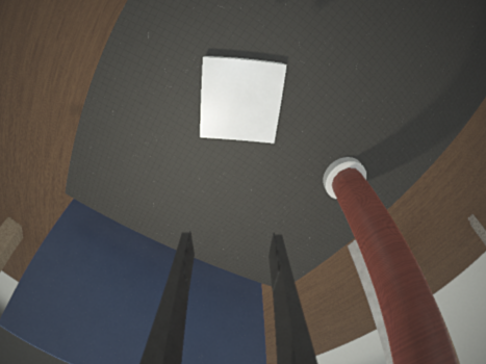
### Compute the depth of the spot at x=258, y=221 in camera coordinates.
About 0.52 m.

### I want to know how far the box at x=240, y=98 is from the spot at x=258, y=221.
About 0.28 m.

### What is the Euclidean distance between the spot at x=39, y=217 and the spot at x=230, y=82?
About 2.35 m.

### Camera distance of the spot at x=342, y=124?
About 0.39 m.

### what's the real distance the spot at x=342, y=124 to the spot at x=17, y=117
About 1.95 m.

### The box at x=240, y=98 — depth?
About 0.34 m.

